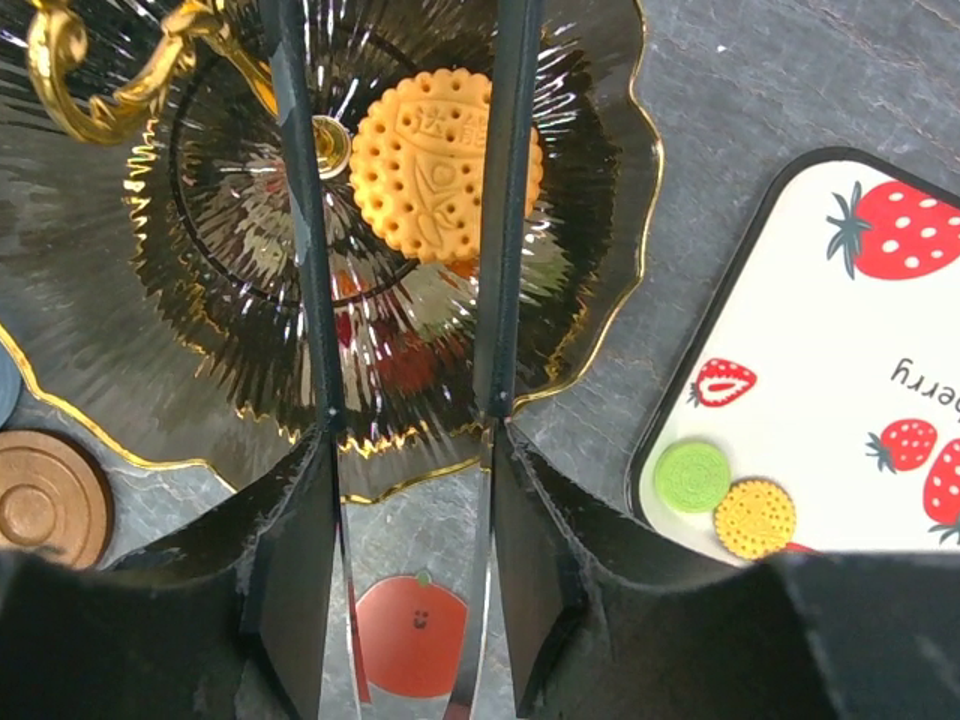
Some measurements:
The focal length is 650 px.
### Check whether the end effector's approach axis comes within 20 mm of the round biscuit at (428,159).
No.

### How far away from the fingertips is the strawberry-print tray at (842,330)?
Approx. 359 mm.

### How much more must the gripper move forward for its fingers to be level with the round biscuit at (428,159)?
Approx. 58 mm.

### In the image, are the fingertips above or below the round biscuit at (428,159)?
Below.

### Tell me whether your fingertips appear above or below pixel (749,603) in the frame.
Above.

